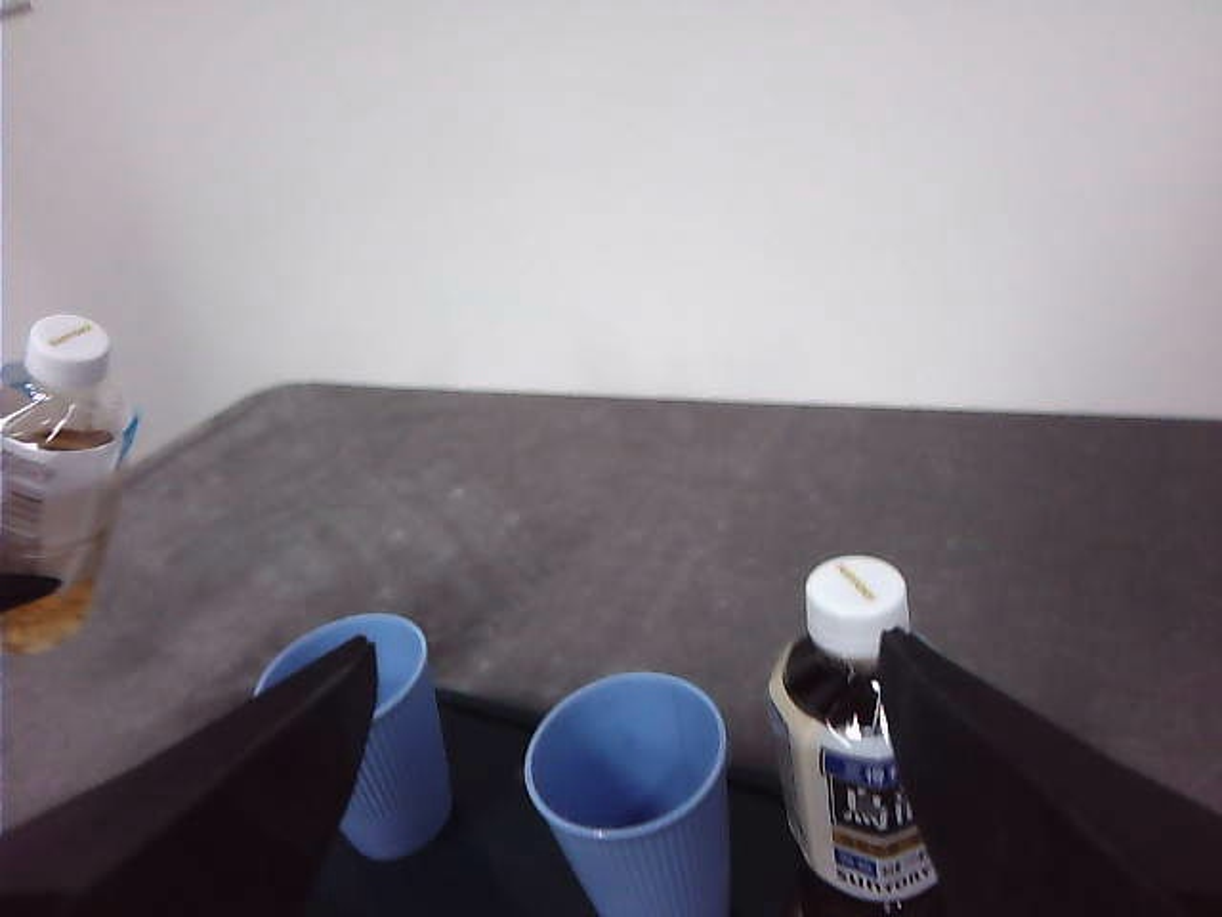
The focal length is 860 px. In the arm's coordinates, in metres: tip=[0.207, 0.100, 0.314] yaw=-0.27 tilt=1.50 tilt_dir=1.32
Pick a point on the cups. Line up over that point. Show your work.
Cups: pixel (632, 791)
Going straight down, the gripper lands: below the picture
Offset right in the picture: about -0.047 m
Offset up in the picture: about 0.199 m
Picture right, in the arm's axes = (cos(yaw), sin(yaw)) = (cos(-0.27), sin(-0.27)) = (0.964, -0.267)
Picture up, in the arm's axes = (-sin(yaw), cos(yaw)) = (0.267, 0.964)
Move = offset right * picture right + offset up * picture up = -0.047 * (0.964, -0.267) + 0.199 * (0.267, 0.964) = (0.008, 0.204) m
Target = tip + move = (0.207, 0.100) + (0.008, 0.204) = (0.215, 0.304) m
Length of the move = sqrt(0.008^2 + 0.204^2) = 0.204 m
Already lined up (within 0.02 m)? 0.204 >= 0.02, so no
